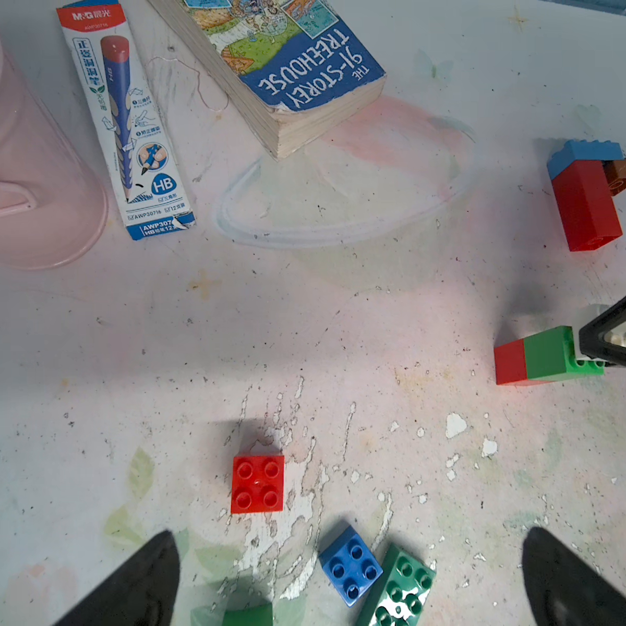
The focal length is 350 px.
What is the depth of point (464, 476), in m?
0.29
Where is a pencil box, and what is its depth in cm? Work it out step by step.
Location: (137, 148)
Endpoints: (95, 127), (157, 107)
Span in pixels = √((157 - 95)² + (127 - 107)²) = 65 px
True span ≈ 4.8 cm
Depth = focal length × true span / span in pixels = 350 × 4.8 / 65 = 25.8 cm
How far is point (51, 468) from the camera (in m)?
0.23
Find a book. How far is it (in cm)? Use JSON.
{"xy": [283, 55], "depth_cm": 29.6}
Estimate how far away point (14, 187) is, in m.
0.18
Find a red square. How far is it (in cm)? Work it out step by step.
Location: (259, 472)
Endpoints: (232, 485), (283, 485)
Span in pixels = 283 - 232 = 51 px
True span ≈ 3.1 cm
Depth = focal length × true span / span in pixels = 350 × 3.1 / 51 = 21.3 cm
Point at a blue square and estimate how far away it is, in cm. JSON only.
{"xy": [349, 564], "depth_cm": 24.2}
